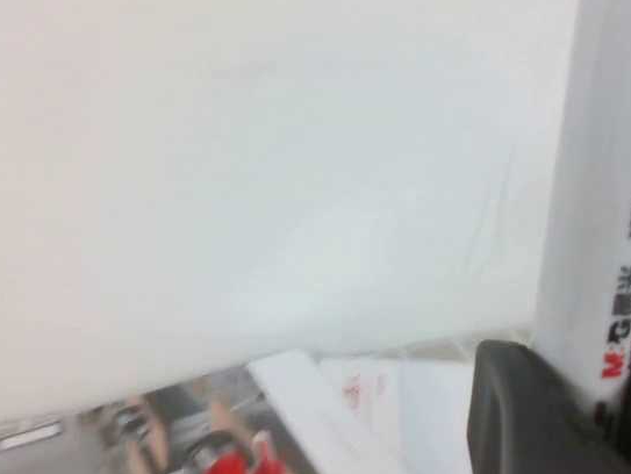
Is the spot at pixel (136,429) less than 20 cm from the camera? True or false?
False.

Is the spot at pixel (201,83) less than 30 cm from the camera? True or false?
False.

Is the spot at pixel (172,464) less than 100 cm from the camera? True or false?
True.

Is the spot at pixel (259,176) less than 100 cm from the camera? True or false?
True.

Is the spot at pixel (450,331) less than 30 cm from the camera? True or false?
False.

